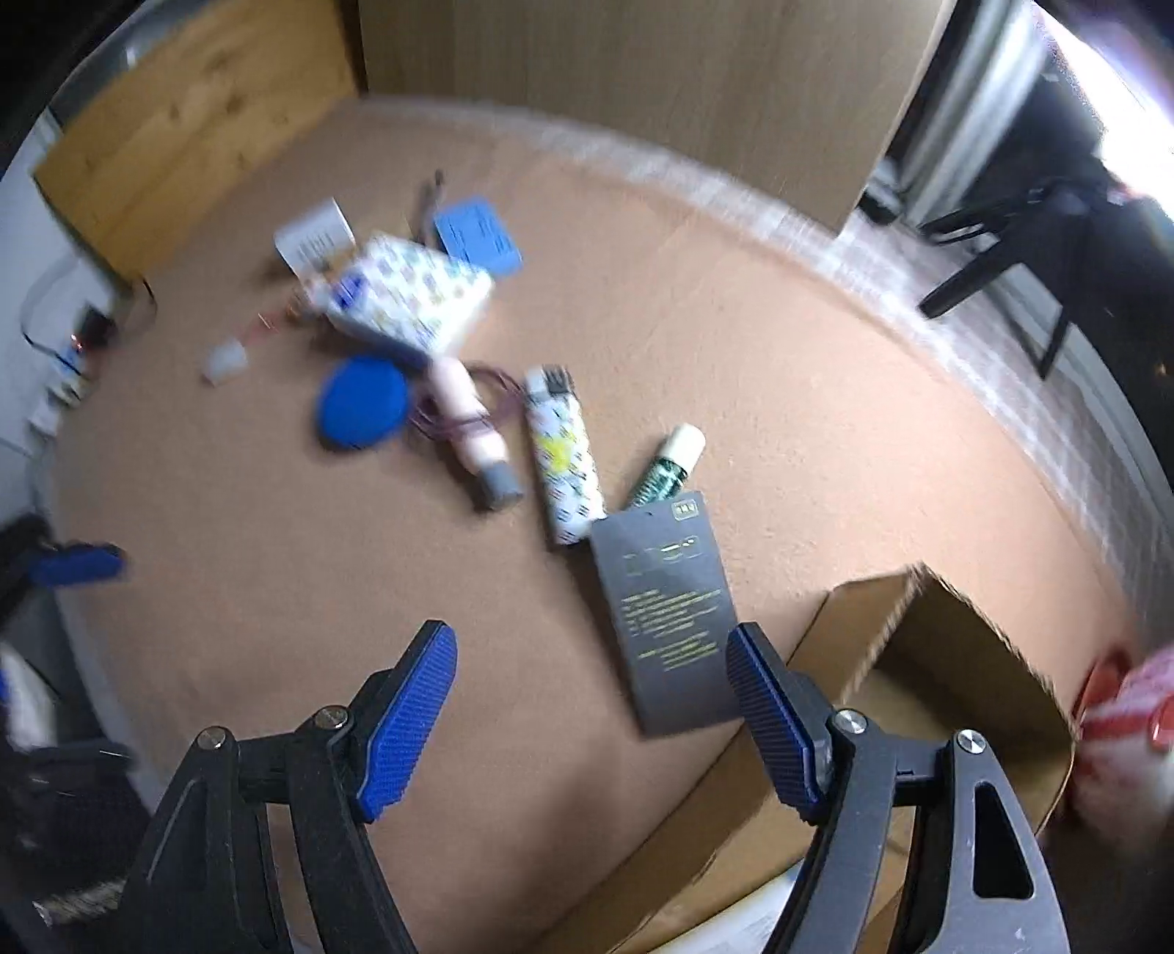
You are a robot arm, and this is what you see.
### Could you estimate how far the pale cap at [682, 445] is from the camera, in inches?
About 7.2 inches

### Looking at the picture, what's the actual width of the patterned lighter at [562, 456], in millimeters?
About 24 millimeters

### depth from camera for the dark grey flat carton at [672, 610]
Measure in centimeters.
About 17.2 centimeters

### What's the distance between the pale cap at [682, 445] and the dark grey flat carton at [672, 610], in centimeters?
About 6.7 centimeters

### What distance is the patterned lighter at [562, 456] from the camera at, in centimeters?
About 18.6 centimeters

